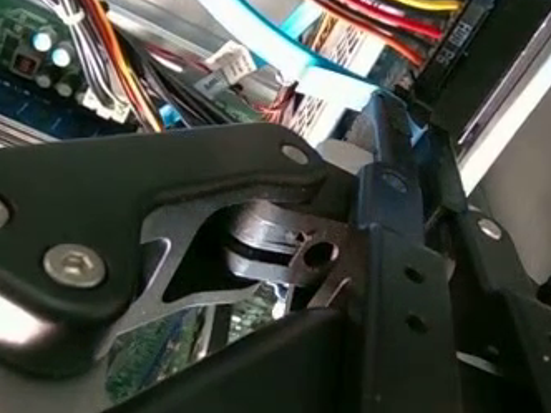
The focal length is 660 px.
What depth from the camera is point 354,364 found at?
77 millimetres

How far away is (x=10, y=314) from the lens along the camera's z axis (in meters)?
0.070

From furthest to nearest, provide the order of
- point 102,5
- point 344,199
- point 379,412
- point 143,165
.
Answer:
point 102,5 → point 344,199 → point 143,165 → point 379,412

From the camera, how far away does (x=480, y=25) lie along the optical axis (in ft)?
0.475

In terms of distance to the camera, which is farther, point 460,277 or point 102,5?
point 102,5

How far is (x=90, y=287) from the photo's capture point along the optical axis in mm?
73

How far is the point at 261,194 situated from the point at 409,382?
4.1cm

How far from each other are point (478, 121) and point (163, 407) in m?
0.118

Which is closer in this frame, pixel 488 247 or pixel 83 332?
pixel 83 332

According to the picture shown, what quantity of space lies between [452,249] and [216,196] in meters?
0.045

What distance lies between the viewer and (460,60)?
0.494 feet

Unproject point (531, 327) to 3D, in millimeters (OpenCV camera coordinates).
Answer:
(37, 17, 91)

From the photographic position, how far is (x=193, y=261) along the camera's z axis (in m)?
0.111

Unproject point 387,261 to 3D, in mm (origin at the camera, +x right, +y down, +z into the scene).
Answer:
(16, 8, 92)

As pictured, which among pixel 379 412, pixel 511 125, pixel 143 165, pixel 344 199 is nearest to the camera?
pixel 379 412

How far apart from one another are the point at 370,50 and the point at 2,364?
113 mm

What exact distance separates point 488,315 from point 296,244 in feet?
0.111

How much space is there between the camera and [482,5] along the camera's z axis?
0.454ft

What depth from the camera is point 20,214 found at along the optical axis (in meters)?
0.077

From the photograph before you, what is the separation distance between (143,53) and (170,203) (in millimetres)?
175

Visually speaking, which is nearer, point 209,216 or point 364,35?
point 209,216

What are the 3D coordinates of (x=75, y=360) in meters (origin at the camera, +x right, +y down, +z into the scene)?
(-0.021, 0.016, 0.073)

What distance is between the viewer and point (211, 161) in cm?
10.1
